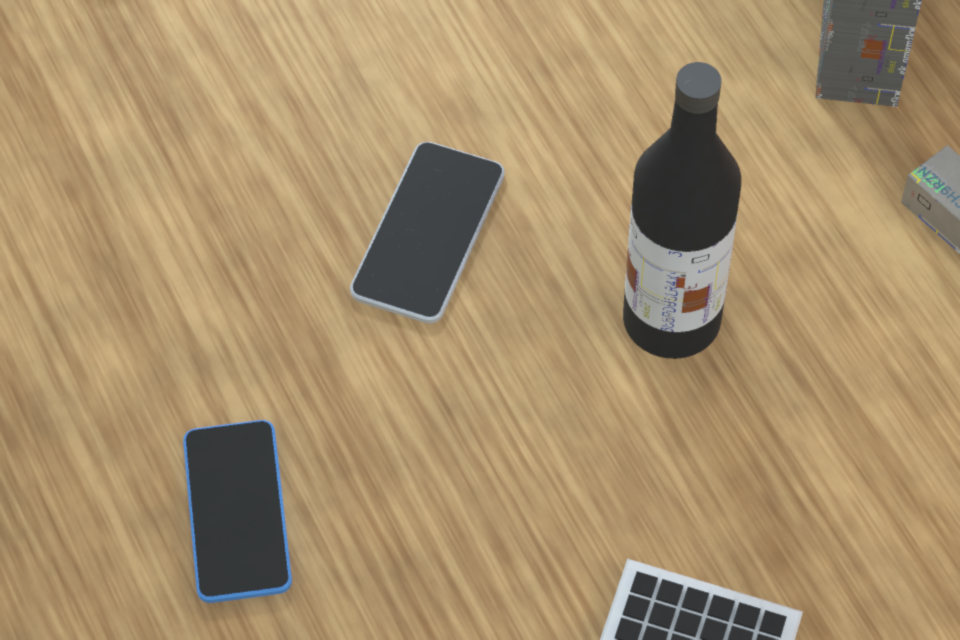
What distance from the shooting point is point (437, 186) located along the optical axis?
191.1 centimetres

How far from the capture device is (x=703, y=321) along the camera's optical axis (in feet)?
5.904

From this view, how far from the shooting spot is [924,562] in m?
1.746

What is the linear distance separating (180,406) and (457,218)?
0.265 meters

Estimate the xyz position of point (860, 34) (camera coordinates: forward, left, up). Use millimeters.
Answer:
(1884, -297, 223)

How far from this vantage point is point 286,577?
1.736 metres

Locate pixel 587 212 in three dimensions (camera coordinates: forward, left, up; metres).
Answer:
(1.907, -0.085, 0.085)

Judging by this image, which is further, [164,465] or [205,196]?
[205,196]

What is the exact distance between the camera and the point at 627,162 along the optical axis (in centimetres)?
193.1

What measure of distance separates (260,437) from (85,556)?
15.5cm

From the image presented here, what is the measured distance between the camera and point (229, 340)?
1.849 metres

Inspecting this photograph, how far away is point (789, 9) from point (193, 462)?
2.085ft

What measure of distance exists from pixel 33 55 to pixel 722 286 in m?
0.618

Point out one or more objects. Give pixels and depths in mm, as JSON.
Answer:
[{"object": "phone", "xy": [427, 232], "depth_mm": 1888}]

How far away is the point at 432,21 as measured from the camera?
2007mm

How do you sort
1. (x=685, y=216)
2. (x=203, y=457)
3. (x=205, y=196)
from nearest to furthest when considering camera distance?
1. (x=685, y=216)
2. (x=203, y=457)
3. (x=205, y=196)

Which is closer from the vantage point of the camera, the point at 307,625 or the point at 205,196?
the point at 307,625

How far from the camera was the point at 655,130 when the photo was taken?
1.947m
